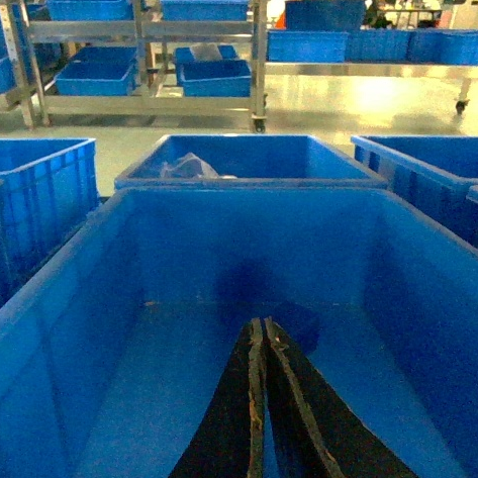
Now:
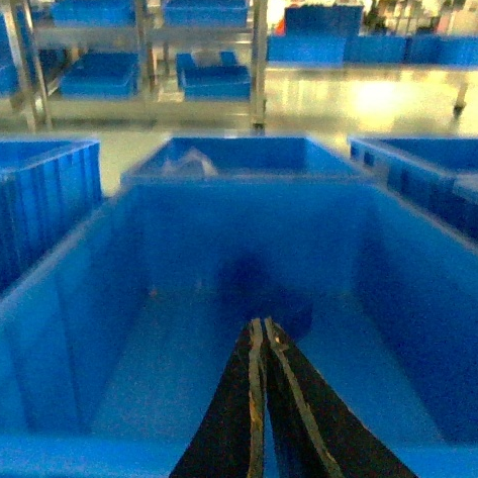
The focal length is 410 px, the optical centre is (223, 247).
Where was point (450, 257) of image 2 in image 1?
[473, 277]
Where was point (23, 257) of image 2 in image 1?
[13, 266]
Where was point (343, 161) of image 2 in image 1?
[349, 163]
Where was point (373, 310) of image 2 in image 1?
[383, 325]
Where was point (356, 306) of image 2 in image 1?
[364, 319]
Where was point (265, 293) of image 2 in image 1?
[267, 304]
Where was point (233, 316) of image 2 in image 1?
[234, 330]
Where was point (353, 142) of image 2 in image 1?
[357, 141]
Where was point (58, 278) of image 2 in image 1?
[39, 305]
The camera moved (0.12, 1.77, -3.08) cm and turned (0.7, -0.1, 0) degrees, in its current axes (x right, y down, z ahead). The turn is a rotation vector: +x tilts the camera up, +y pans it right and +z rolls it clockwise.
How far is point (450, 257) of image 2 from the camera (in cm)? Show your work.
In image 1: (473, 277)
Lens distortion: small
With the camera's turn undone = (473, 277) rotated by (-0.7, 0.1, 0) degrees = (474, 282)
Shift in y = 282 − 257 = 25 px
Pixels from centre = 282 − 247 = 35 px
Depth = (focal length × move down − pixels from centre × move ahead) / shift = (410 × 1.77 − 35 × (-3.08)) / 25 = (725.7 − (-107.8)) / 25 = 833.5 / 25 = 33.3 cm
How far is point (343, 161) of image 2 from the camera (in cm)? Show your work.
In image 1: (349, 163)
Lens distortion: small
With the camera's turn undone = (349, 163) rotated by (-0.7, 0.1, 0) degrees = (349, 168)
Shift in y = 168 − 161 = 7 px, too small to triangulate
Depth ≈ 66.6 cm
